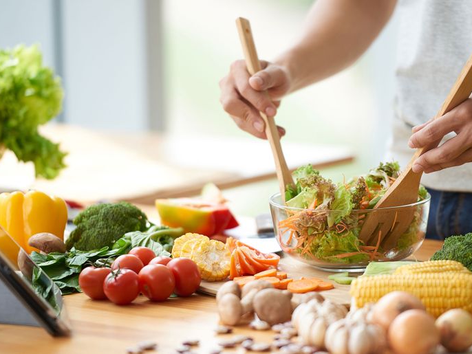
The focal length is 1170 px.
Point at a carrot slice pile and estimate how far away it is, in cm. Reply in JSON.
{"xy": [250, 260], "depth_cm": 156.6}
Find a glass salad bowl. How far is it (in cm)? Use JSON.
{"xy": [344, 234], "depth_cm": 154.1}
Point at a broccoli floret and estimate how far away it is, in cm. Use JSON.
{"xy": [105, 225], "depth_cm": 170.1}
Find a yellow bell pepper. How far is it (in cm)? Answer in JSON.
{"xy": [30, 215], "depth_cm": 169.3}
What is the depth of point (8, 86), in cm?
214.5
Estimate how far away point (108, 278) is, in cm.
145.5
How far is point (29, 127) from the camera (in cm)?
219.9
